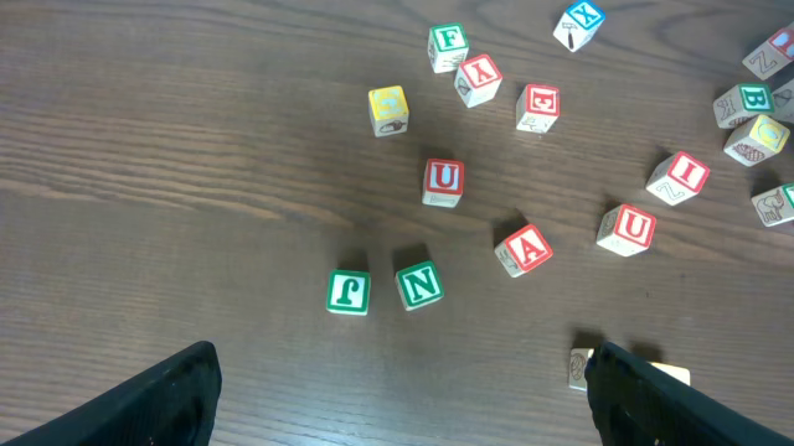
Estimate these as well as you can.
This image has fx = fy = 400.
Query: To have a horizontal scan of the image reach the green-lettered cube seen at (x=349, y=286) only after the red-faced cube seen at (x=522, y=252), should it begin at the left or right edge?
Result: right
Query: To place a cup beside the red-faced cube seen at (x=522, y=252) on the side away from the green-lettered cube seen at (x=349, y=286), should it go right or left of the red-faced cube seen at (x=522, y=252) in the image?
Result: right
